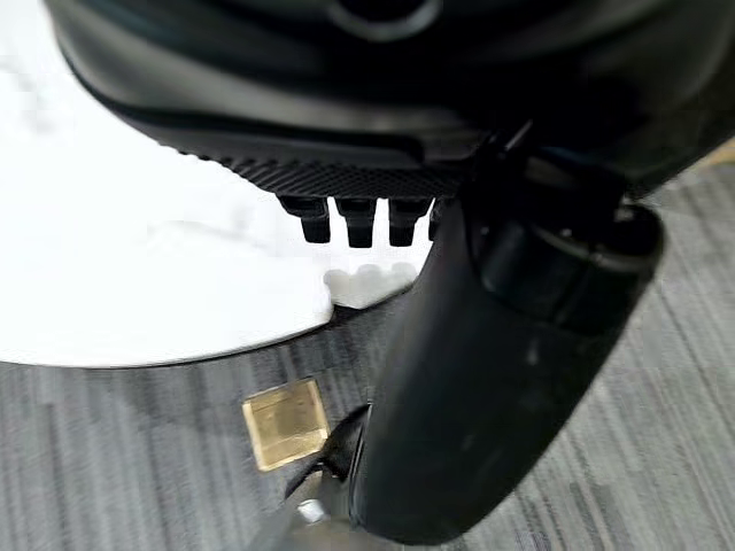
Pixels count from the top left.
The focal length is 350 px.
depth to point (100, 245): 0.264 m
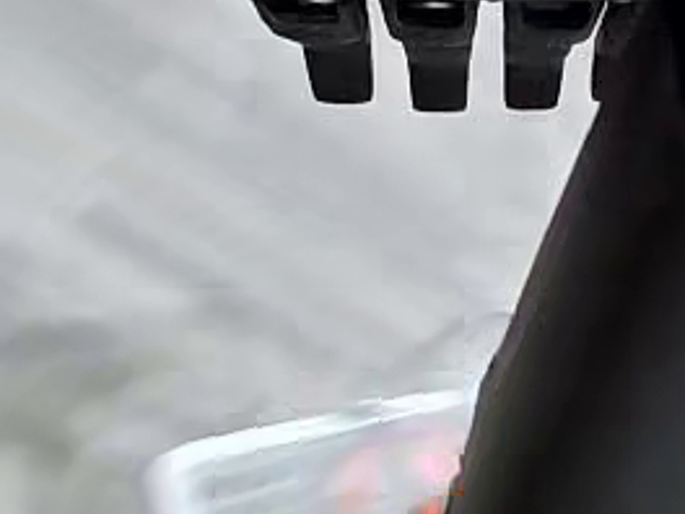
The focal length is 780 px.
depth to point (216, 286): 0.958 m
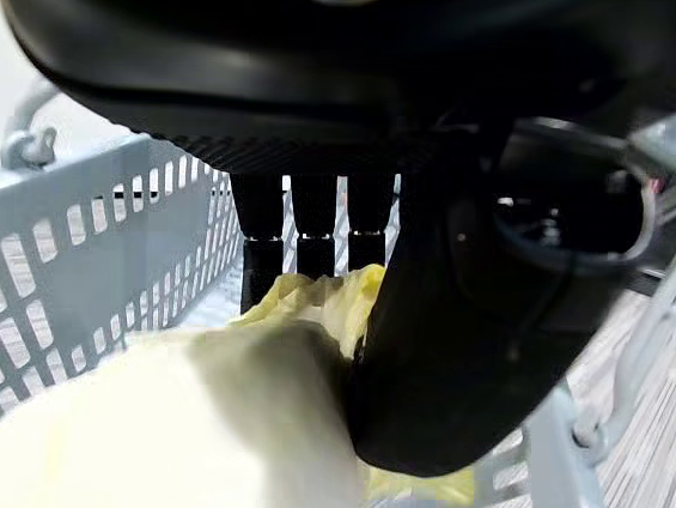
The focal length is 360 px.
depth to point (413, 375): 0.066 m
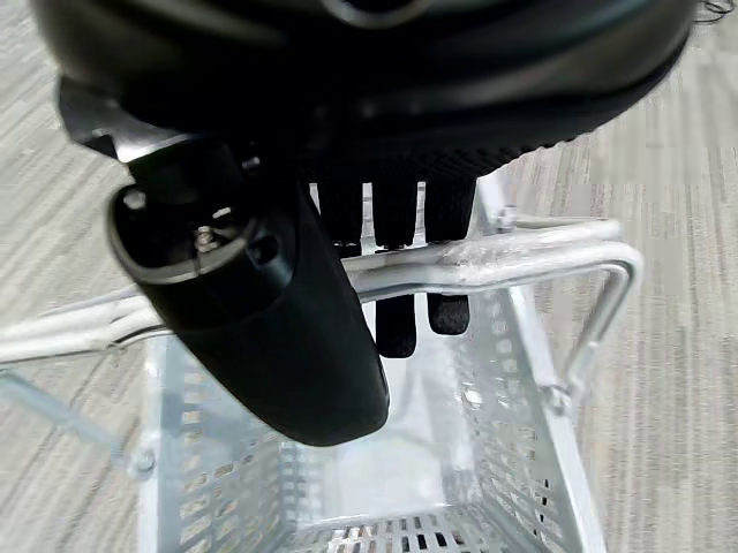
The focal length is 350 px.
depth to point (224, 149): 0.052 m
